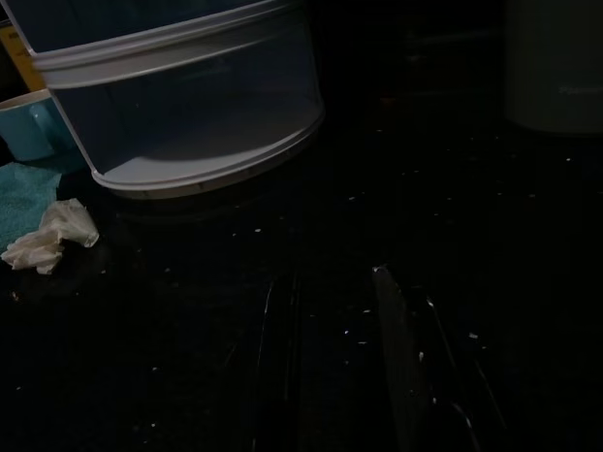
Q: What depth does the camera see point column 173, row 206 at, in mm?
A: 334 millimeters
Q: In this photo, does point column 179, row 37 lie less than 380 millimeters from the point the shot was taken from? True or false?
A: true
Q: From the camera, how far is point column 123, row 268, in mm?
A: 265 millimeters
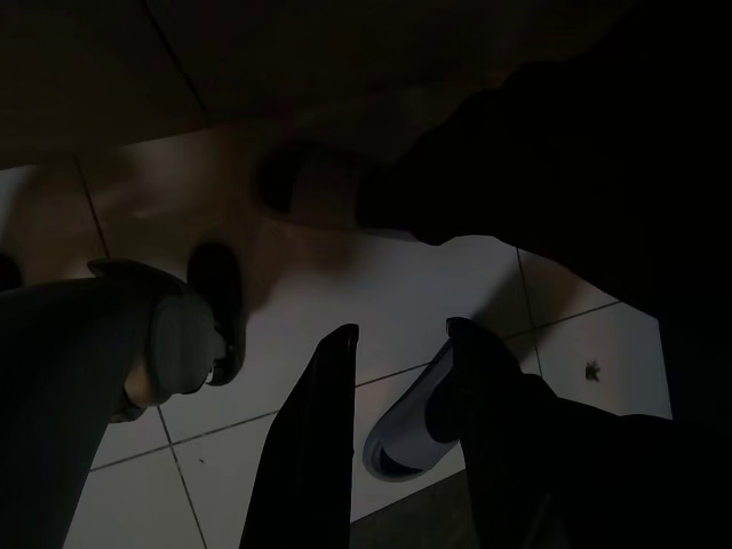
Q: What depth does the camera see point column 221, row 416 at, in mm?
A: 606 millimeters
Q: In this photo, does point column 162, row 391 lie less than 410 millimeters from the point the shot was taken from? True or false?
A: true
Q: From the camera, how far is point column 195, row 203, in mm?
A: 569 millimeters
